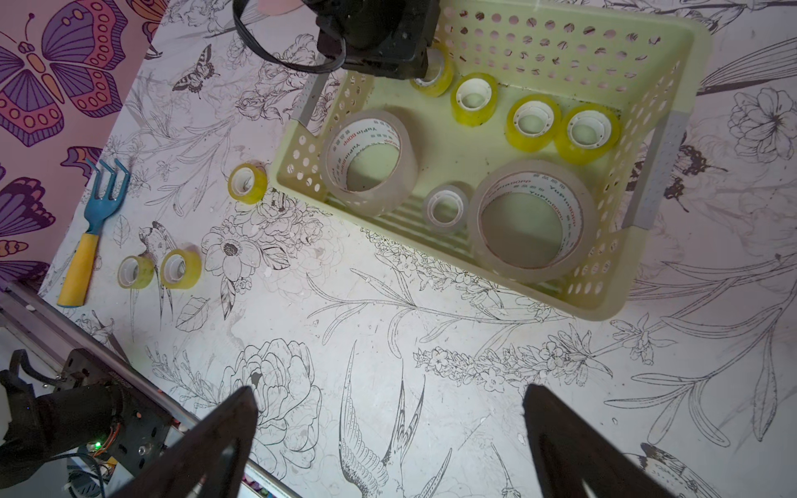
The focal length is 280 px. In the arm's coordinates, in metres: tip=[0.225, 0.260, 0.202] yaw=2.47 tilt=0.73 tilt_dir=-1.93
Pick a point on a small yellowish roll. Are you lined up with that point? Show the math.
Small yellowish roll: at (538, 106)
Where the gripper would land if it went straight down: (444, 345)
Gap right in the picture ~ 0.100 m
Gap up in the picture ~ 0.216 m
Picture right, in the arm's axes = (cos(yaw), sin(yaw)) = (cos(2.47), sin(2.47)) = (-0.783, 0.622)
Picture up, in the arm's axes = (-sin(yaw), cos(yaw)) = (-0.622, -0.783)
Move = gap right * picture right + gap up * picture up = 0.100 * (-0.783, 0.622) + 0.216 * (-0.622, -0.783) = (-0.213, -0.107) m
Goal = tip + move = (0.225, 0.260) + (-0.213, -0.107) = (0.012, 0.153) m
Distance to move = sqrt((-0.213)**2 + (-0.107)**2) = 0.238 m
Lined up (within 0.02 m)? 0.238 >= 0.02, so no
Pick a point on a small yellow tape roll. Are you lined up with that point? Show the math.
Small yellow tape roll: at (477, 84)
Where the gripper would land if it went straight down: (444, 345)
Gap right in the picture ~ 0.045 m
Gap up in the picture ~ 0.254 m
Picture right, in the arm's axes = (cos(yaw), sin(yaw)) = (cos(2.47), sin(2.47)) = (-0.783, 0.622)
Picture up, in the arm's axes = (-sin(yaw), cos(yaw)) = (-0.622, -0.783)
Move = gap right * picture right + gap up * picture up = 0.045 * (-0.783, 0.622) + 0.254 * (-0.622, -0.783) = (-0.193, -0.171) m
Goal = tip + move = (0.225, 0.260) + (-0.193, -0.171) = (0.032, 0.089) m
Distance to move = sqrt((-0.193)**2 + (-0.171)**2) = 0.258 m
Lined up (within 0.02 m)? 0.258 >= 0.02, so no
